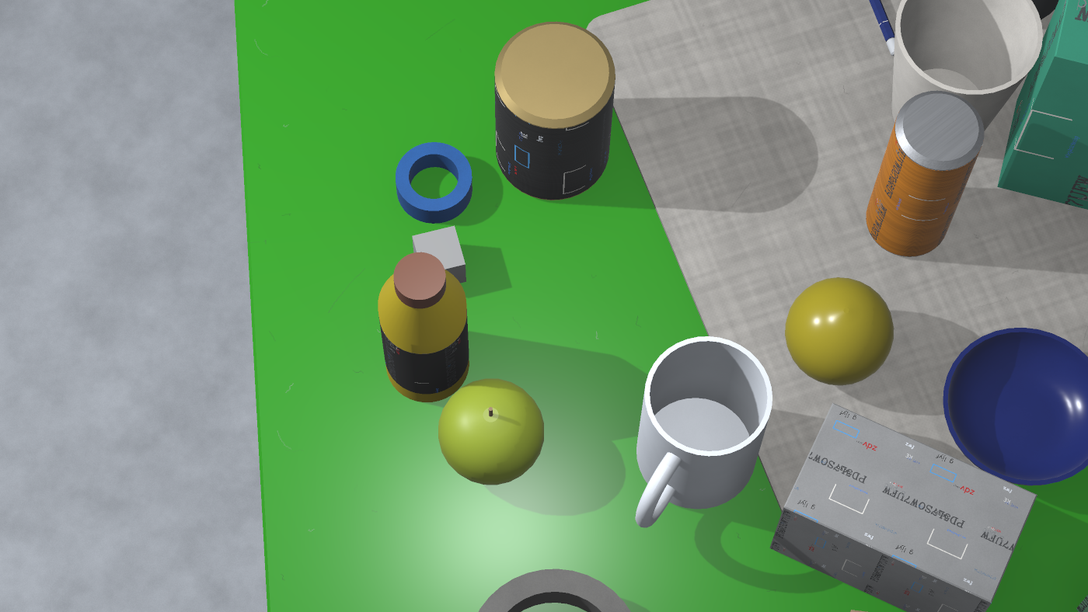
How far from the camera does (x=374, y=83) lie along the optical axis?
155.1 cm

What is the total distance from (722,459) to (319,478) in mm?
259

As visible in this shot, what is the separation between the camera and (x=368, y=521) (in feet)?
4.704

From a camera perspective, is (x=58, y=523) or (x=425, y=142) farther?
(x=58, y=523)

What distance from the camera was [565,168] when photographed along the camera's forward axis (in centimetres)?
147.3

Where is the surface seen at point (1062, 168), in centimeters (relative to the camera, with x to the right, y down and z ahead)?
(32.7, -8.6, 147.8)

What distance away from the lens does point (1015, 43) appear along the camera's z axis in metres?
1.483

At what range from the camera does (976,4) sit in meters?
1.489

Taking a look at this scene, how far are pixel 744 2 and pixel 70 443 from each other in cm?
97.5

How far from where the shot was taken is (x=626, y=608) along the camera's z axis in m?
1.390

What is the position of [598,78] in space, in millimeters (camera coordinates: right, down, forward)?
(33, -139, 1430)

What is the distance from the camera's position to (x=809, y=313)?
1.424 metres

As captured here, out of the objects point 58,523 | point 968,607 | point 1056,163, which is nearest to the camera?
point 968,607

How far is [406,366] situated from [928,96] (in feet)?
1.152

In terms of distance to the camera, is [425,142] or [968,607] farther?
[425,142]

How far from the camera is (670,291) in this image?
4.907 feet
